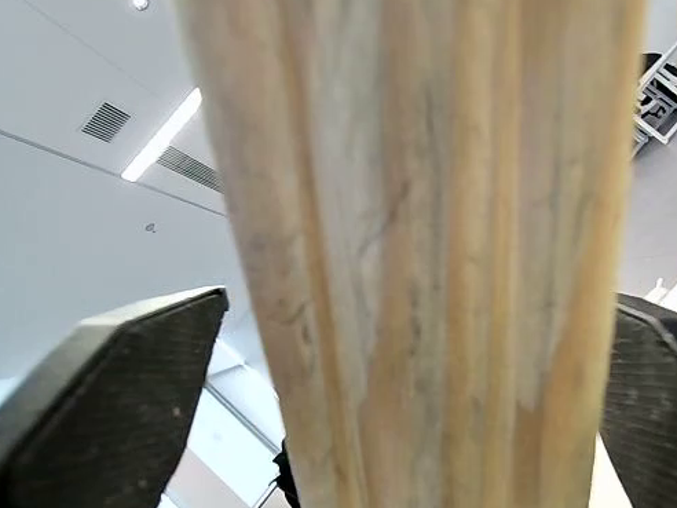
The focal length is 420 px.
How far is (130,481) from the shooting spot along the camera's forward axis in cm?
6.7

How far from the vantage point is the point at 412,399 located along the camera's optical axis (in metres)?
0.067

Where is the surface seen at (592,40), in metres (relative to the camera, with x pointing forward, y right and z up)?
(0.045, 0.028, 0.024)

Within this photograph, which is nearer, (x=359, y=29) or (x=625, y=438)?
(x=359, y=29)

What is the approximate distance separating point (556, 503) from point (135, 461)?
0.070 m

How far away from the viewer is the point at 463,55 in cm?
4.6

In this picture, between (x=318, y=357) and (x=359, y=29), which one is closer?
(x=359, y=29)

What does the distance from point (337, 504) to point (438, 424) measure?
2.7cm

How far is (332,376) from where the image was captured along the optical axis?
0.069 m

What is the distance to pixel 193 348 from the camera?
8.8 cm

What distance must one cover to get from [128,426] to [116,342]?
0.043 feet

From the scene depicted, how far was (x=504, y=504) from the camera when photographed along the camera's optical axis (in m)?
0.069

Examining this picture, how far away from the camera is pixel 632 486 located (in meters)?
0.069

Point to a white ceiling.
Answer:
[37, 36]

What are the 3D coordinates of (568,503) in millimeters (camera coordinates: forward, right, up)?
(66, 39, -43)

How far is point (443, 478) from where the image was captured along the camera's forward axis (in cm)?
7.0

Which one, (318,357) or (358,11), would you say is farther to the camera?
(318,357)

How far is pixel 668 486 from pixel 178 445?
0.279 feet
